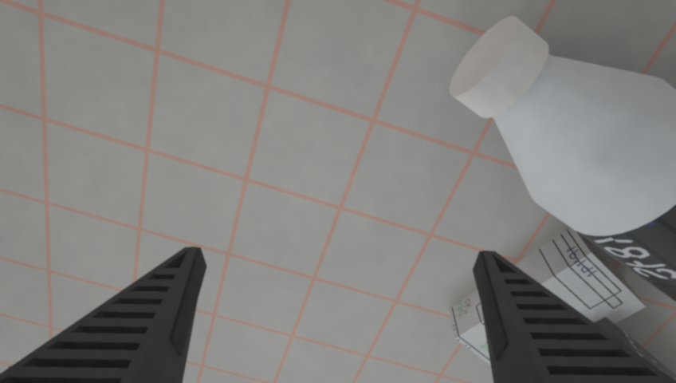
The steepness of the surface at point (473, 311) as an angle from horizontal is 90°.
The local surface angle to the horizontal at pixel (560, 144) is 28°.
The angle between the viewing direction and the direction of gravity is 30°.
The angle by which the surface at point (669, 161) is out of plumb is 67°.
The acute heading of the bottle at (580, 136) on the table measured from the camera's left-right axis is 34°.
